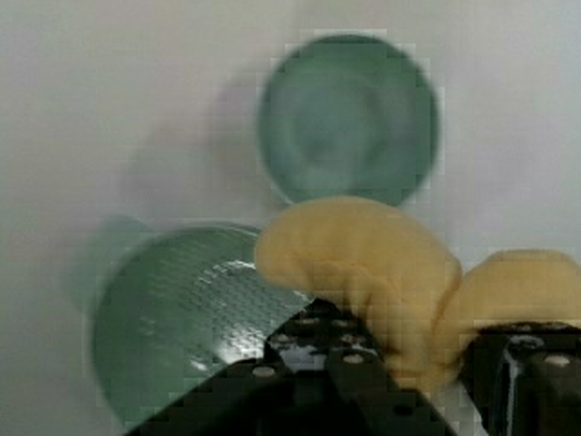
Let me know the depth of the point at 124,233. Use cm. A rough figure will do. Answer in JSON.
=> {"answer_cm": 44}
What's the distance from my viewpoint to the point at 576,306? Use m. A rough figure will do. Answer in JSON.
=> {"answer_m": 0.15}
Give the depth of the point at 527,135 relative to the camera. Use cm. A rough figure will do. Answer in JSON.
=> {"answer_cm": 45}
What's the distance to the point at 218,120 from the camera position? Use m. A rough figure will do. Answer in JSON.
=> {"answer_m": 0.45}
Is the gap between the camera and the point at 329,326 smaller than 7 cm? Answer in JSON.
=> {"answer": false}
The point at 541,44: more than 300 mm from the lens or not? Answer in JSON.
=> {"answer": true}
